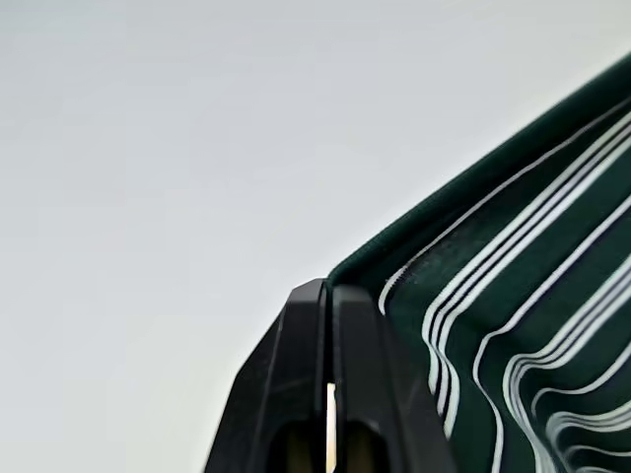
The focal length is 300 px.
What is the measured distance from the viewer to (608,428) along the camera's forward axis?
171 mm

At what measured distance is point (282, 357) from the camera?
0.202 feet

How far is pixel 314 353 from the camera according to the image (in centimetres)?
6.2

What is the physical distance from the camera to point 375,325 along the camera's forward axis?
0.068 meters

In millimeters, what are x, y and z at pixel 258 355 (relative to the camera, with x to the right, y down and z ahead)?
(-13, 21, 62)

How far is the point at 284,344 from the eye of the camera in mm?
64

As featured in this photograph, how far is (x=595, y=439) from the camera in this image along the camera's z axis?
0.172m

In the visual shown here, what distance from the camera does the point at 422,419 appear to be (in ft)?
0.175

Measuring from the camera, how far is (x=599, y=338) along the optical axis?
16.7 cm

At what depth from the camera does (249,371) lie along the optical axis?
0.198 feet
